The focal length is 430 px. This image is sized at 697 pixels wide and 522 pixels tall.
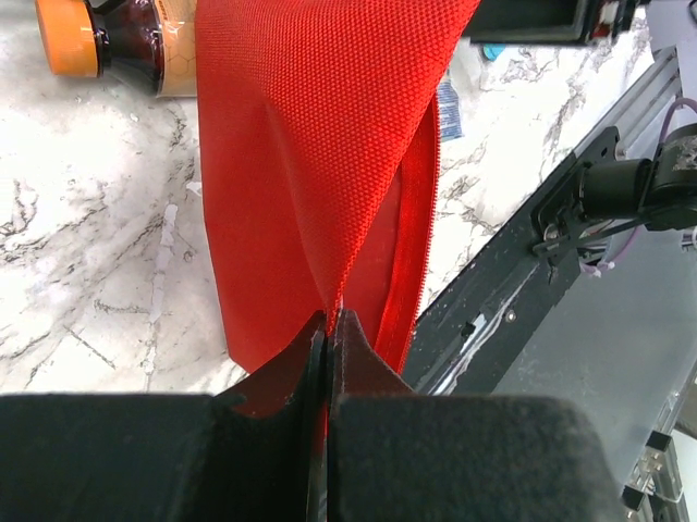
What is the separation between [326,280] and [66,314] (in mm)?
155

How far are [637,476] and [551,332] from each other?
40.1 centimetres

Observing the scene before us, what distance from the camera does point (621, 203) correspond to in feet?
1.395

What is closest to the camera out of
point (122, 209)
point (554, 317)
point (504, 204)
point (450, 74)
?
point (122, 209)

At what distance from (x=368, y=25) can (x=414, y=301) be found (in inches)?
3.77

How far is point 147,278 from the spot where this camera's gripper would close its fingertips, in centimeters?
12.3

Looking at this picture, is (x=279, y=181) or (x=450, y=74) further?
(x=450, y=74)

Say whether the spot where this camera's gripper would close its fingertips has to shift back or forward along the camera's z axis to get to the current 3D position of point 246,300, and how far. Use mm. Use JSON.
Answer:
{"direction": "forward", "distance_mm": 30}

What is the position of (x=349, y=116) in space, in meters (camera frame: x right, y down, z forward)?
(-0.001, -0.039, 0.111)

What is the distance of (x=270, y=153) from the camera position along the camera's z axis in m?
0.132

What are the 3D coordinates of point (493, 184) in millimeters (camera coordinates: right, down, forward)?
(128, -75, 387)

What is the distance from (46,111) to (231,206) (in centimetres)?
10.7

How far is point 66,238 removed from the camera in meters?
0.199

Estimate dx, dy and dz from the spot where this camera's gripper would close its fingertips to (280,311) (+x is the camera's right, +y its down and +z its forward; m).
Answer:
(-0.020, -0.002, 0.010)

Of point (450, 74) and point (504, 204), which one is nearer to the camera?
point (450, 74)

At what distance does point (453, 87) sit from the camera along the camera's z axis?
344 mm

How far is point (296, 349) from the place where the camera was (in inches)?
4.06

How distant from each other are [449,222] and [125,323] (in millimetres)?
249

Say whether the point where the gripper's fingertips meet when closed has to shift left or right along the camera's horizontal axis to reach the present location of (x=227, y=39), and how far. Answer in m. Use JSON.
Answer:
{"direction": "left", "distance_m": 0.035}

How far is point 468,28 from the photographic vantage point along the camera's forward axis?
0.269 meters

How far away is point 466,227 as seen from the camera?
0.369m

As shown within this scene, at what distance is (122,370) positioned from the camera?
218mm

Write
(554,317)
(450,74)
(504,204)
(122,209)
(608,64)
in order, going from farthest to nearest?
(608,64) > (554,317) > (504,204) > (450,74) > (122,209)

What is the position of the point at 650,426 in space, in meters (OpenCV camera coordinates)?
(0.486, 0.261, 0.688)

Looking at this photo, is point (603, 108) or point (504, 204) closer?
point (504, 204)

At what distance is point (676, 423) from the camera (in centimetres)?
75.4

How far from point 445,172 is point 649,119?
1.381ft
